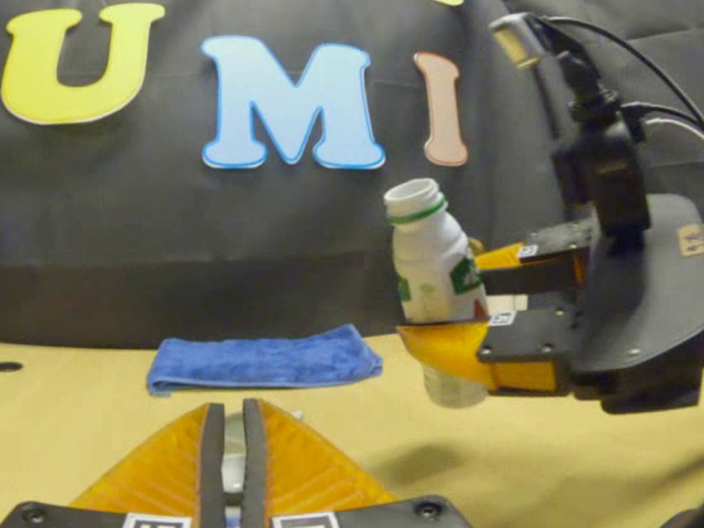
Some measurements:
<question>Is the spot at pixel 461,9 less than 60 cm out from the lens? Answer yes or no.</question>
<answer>no</answer>
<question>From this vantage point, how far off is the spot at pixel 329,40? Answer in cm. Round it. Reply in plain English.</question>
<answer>The spot at pixel 329,40 sits 79 cm from the camera.</answer>
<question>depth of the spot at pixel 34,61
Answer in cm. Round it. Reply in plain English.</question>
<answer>From where the picture was taken, the spot at pixel 34,61 is about 50 cm away.</answer>
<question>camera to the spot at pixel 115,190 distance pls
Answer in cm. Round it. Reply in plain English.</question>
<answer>From the look of it, the spot at pixel 115,190 is 62 cm from the camera.</answer>
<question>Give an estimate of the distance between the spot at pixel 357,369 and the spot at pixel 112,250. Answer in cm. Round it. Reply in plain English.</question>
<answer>The estimated distance from the spot at pixel 112,250 to the spot at pixel 357,369 is 48 cm.</answer>
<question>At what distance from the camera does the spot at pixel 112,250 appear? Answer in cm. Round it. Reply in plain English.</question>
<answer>The estimated depth of the spot at pixel 112,250 from the camera is 62 cm.</answer>
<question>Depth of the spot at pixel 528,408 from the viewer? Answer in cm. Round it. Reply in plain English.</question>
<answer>From the look of it, the spot at pixel 528,408 is 46 cm from the camera.</answer>
